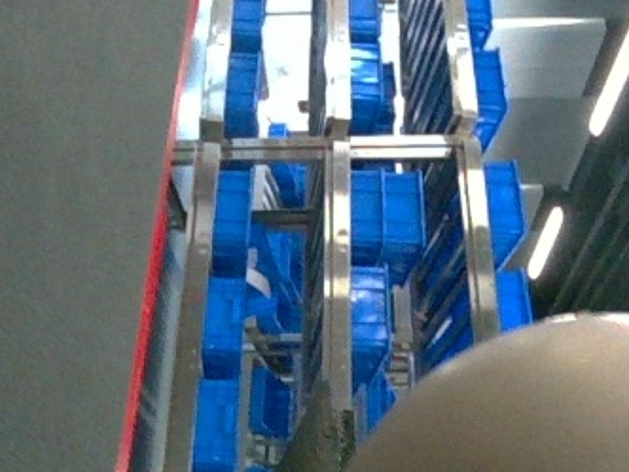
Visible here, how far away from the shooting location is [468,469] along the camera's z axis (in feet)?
0.255

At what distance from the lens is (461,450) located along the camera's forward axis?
0.259ft

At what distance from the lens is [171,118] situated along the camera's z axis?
683 millimetres

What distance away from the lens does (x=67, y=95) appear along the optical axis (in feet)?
1.423

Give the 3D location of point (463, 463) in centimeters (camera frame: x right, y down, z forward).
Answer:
(1.5, 2.3, 7.8)

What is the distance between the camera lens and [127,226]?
55.5 centimetres

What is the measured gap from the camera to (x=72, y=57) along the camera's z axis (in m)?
0.444

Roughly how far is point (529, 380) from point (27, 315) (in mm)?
342

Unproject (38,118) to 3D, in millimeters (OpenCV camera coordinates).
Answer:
(-142, -61, 392)

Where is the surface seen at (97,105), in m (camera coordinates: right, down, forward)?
(-0.139, -0.084, 0.489)

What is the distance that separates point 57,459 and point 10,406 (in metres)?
0.069

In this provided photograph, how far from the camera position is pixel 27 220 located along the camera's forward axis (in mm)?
379

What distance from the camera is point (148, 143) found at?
611 mm

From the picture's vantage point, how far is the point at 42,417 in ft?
1.308

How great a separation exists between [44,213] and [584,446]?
1.211ft
